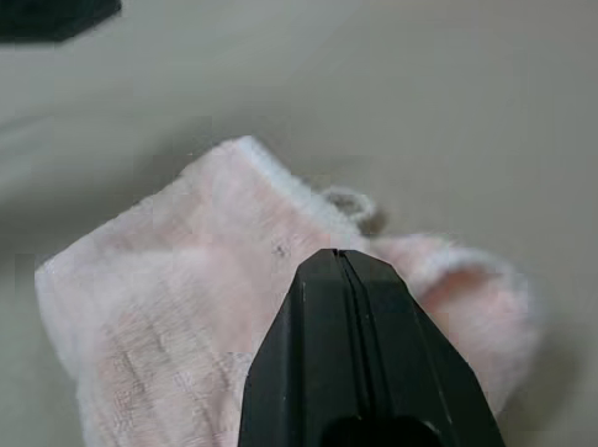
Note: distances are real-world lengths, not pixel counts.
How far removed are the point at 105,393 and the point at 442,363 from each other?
0.126m

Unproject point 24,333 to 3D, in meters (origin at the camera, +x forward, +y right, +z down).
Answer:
(0.200, -0.116, 0.046)

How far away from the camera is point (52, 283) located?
197mm

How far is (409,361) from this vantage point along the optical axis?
6.5cm

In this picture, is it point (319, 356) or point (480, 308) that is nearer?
point (319, 356)

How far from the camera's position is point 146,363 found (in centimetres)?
15.3

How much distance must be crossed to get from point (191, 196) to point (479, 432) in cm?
16.3

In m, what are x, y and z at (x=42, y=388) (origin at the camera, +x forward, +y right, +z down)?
(0.180, -0.096, 0.062)

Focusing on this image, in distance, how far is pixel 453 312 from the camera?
0.119m

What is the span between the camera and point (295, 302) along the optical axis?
7.3cm

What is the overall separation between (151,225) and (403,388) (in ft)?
0.525

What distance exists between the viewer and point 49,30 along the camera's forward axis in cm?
18.1

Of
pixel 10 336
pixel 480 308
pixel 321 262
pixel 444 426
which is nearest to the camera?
pixel 444 426

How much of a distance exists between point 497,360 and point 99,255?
155 millimetres

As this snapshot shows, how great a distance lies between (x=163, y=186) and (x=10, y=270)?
0.276ft

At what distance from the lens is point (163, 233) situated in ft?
0.653

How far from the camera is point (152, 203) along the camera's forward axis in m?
0.209

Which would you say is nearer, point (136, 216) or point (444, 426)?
point (444, 426)

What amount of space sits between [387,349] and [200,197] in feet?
0.484

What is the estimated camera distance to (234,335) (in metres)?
0.141

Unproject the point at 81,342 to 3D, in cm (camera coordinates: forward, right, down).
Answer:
(17.3, -7.8, 4.3)

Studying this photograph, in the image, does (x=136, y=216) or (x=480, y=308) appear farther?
(x=136, y=216)

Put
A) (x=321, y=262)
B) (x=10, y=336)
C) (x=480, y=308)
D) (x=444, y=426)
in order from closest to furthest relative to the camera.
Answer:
(x=444, y=426), (x=321, y=262), (x=480, y=308), (x=10, y=336)
